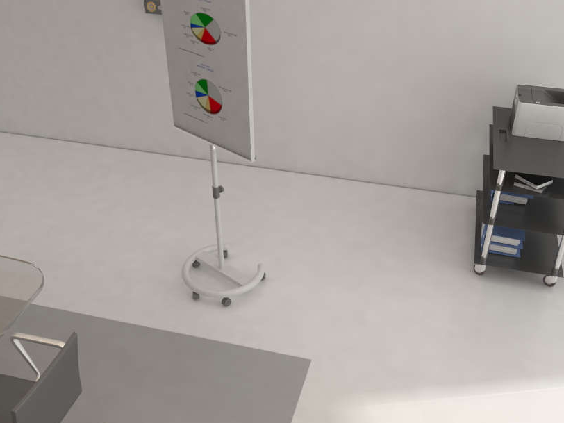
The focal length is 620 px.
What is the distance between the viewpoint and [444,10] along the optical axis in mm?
4327

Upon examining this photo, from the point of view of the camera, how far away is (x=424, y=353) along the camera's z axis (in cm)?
358

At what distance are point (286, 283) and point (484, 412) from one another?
149cm

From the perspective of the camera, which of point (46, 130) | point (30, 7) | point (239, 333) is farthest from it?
point (46, 130)

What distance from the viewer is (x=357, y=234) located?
460 centimetres

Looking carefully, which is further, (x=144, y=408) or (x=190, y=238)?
(x=190, y=238)

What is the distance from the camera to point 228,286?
162 inches

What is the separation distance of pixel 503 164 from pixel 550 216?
1.83ft

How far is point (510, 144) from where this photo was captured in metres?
3.96

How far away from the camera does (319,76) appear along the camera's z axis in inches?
191

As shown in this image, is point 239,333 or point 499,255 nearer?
point 239,333

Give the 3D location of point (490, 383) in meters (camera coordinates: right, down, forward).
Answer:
(1.15, 0.96, 3.39)

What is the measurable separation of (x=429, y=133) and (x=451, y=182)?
1.55 feet

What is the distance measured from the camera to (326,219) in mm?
4772

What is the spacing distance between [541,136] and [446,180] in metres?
1.11

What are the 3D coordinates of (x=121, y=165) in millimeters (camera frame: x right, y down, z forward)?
(-1417, -407, 5505)

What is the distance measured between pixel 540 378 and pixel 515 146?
4.74 ft

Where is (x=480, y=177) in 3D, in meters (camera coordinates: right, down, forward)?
(1.61, -0.28, 4.93)

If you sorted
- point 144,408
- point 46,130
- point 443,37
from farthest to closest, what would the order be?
point 46,130, point 443,37, point 144,408

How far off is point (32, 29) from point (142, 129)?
1.24m

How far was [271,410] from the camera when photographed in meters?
3.25

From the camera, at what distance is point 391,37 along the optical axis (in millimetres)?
4536

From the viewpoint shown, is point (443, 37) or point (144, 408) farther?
point (443, 37)
